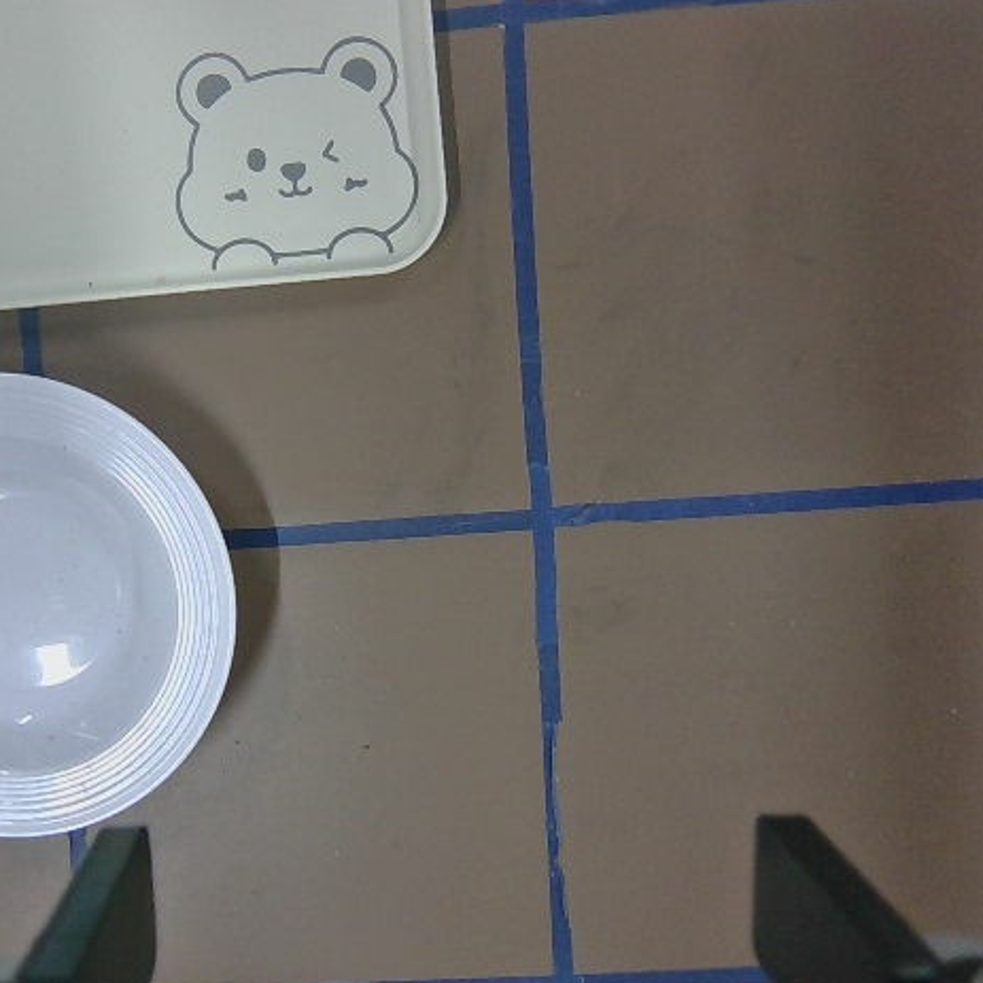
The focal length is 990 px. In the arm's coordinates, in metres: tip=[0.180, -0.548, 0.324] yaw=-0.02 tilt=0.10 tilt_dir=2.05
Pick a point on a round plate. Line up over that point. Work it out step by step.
Round plate: pixel (9, 612)
Spot straight below the gripper: (434, 589)
Offset right in the image ~ -0.213 m
Offset up in the image ~ -0.009 m
Image right, in the arm's axes = (cos(yaw), sin(yaw)) = (cos(-0.02), sin(-0.02)) = (1.000, -0.020)
Image up, in the arm's axes = (-sin(yaw), cos(yaw)) = (0.020, 1.000)
Move = offset right * image right + offset up * image up = -0.213 * (1.000, -0.020) + (-0.009) * (0.020, 1.000) = (-0.213, -0.005) m
Target = tip + move = (0.180, -0.548) + (-0.213, -0.005) = (-0.033, -0.553) m
Length of the move = sqrt((-0.213)**2 + (-0.005)**2) = 0.213 m
Lined up already (within 0.02 m)? 0.213 >= 0.02, so no
